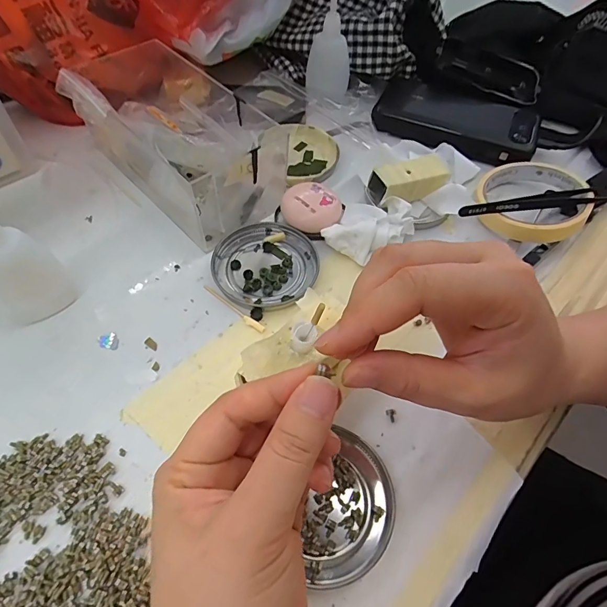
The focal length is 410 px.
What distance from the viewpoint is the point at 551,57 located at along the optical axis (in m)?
0.437

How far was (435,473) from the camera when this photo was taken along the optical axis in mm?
238

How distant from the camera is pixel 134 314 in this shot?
0.290m

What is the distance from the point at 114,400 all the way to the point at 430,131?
1.182 feet

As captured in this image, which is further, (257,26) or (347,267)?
(257,26)

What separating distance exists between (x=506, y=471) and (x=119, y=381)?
0.245 m

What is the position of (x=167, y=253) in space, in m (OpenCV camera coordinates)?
(-0.106, -0.040, 0.321)

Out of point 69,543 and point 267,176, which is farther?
point 267,176

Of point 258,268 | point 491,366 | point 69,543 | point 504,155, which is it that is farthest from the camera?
point 504,155

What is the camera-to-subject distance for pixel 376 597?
208mm

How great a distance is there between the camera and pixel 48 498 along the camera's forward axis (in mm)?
223

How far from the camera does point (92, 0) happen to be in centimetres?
31.9

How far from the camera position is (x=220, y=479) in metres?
0.167

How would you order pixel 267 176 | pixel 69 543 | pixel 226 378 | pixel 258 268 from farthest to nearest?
pixel 267 176 → pixel 258 268 → pixel 226 378 → pixel 69 543

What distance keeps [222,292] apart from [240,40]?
0.268 m

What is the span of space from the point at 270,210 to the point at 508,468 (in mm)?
255

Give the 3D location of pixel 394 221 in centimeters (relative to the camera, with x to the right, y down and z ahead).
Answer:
(7.3, -6.5, 32.6)

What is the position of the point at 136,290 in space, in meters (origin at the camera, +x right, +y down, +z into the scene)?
(-0.122, -0.009, 0.301)

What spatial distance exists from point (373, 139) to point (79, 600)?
40.8cm

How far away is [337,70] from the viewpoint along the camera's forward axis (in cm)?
41.7

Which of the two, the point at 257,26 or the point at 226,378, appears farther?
the point at 257,26

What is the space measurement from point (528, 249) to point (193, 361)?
0.920ft

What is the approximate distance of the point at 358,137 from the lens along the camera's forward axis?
403 millimetres
